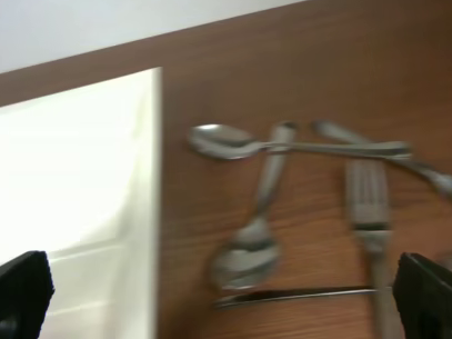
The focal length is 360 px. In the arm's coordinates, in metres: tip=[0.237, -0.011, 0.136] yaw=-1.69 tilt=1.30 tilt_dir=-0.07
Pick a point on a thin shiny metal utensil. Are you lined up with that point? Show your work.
Thin shiny metal utensil: at (245, 261)
Going straight down, the gripper lands: below the picture
Gap right in the picture ≈ -0.009 m
Gap up in the picture ≈ 0.091 m
Picture right, in the arm's axes = (cos(yaw), sin(yaw)) = (cos(-1.69), sin(-1.69)) = (-0.119, -0.993)
Picture up, in the arm's axes = (-sin(yaw), cos(yaw)) = (0.993, -0.119)
Move = gap right · picture right + gap up · picture up = -0.009 · (-0.119, -0.993) + 0.091 · (0.993, -0.119) = (0.091, -0.002) m
New position = tip + move = (0.237, -0.011) + (0.091, -0.002) = (0.328, -0.013) m
Length of the move = √(0.091² + (-0.002)²) = 0.091 m
Lined up (within 0.02 m)? 0.091 ≥ 0.02, so no
